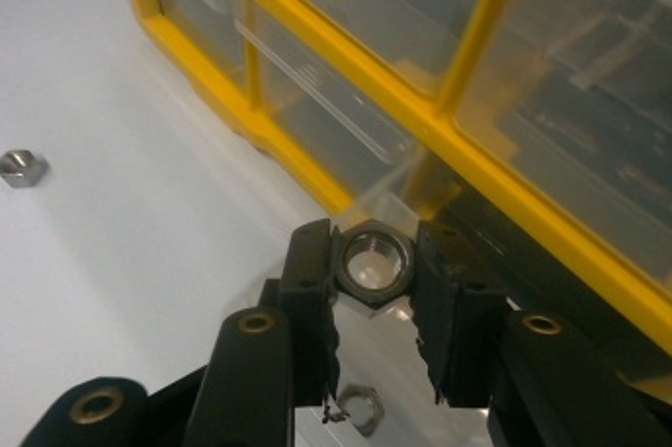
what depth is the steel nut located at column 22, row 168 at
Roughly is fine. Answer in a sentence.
The photo places the steel nut located at column 22, row 168 at a depth of 26 cm.

